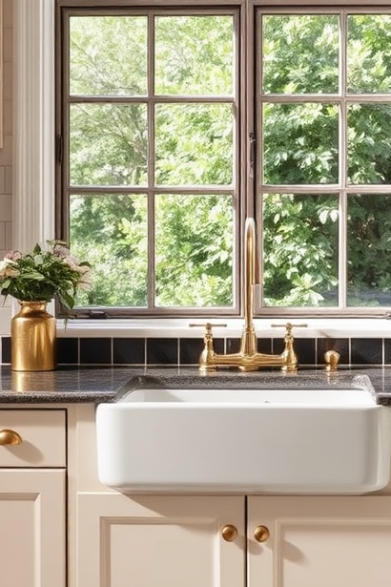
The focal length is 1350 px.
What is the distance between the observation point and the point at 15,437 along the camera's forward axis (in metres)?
3.31

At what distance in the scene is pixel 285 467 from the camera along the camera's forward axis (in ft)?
10.3

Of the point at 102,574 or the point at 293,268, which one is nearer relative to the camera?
the point at 102,574

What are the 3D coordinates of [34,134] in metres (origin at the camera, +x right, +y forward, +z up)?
(-0.46, 3.94, 0.46)

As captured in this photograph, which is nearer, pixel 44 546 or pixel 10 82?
pixel 44 546

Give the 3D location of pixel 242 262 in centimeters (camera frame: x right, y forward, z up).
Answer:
(14, 401, 9)

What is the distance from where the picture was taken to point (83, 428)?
10.9 ft

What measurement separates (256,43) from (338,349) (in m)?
0.94

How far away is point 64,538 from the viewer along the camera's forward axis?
332 centimetres

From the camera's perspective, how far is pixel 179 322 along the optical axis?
3998mm

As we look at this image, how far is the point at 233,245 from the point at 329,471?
1.09m

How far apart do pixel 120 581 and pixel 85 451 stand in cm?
33

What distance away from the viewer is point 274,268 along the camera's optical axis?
4.02 meters

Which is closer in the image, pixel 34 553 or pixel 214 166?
pixel 34 553

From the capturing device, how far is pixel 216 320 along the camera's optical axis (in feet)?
13.1

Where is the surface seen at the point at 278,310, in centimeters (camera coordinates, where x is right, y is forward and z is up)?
(25, 401, -5)

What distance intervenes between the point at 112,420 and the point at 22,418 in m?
0.29

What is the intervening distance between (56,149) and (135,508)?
49.1 inches

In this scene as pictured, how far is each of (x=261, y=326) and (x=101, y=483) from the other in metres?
0.84

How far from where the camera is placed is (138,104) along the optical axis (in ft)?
13.3

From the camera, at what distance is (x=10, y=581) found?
10.9ft
